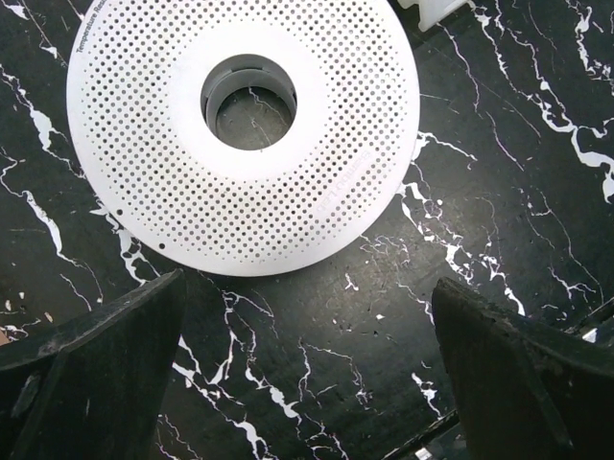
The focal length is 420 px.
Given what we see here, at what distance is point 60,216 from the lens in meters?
0.293

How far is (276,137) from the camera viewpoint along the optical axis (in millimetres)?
302

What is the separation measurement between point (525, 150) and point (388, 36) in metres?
0.153

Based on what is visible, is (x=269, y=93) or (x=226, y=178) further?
(x=269, y=93)

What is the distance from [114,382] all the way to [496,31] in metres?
0.342

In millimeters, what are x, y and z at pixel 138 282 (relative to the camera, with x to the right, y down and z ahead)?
(-121, 38, 299)

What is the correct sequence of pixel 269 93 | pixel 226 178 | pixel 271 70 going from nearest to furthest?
pixel 226 178 < pixel 271 70 < pixel 269 93

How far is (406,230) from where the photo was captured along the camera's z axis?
31.3cm

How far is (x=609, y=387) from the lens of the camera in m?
0.060

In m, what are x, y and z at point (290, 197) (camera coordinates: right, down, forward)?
(-0.010, -0.018, 0.238)

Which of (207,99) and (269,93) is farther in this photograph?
(269,93)

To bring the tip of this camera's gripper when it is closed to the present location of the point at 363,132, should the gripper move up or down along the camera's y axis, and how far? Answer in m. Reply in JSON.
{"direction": "up", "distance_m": 0.076}

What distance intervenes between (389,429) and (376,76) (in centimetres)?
25.8

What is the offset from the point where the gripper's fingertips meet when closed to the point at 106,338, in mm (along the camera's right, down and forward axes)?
(-45, 5, -55)

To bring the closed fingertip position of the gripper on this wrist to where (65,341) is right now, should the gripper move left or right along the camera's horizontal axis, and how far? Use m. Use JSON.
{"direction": "left", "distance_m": 0.050}

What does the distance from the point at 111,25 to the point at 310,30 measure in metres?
0.109

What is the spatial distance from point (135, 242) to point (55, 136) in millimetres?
92

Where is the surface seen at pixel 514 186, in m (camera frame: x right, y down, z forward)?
(0.161, -0.034, 0.318)

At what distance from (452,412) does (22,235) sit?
1.134 ft

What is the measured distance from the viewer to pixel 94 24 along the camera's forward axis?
8.91 inches

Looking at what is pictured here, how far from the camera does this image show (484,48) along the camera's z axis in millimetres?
312

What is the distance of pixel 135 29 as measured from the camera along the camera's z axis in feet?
0.749

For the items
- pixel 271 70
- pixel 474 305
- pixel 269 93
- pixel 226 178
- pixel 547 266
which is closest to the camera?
pixel 474 305

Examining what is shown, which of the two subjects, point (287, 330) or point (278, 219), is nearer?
point (278, 219)

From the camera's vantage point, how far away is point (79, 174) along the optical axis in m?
0.293

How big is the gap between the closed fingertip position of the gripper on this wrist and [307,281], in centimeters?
16.0

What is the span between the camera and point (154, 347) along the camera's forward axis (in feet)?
0.400
